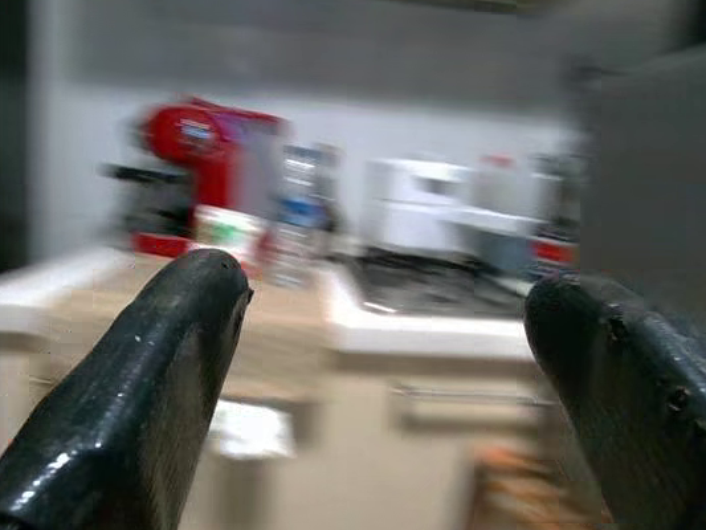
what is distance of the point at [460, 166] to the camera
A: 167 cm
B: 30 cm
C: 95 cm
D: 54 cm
C
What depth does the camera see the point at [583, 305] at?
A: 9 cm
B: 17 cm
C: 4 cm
A
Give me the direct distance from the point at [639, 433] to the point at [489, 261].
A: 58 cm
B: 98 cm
B
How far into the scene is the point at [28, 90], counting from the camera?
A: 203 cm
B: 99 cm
B
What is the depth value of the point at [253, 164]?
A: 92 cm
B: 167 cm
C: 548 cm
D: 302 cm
A
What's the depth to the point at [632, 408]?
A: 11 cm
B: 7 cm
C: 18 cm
B
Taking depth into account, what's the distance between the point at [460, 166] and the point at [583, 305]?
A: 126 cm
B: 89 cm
B
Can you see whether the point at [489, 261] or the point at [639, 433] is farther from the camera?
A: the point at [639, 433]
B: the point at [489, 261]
B
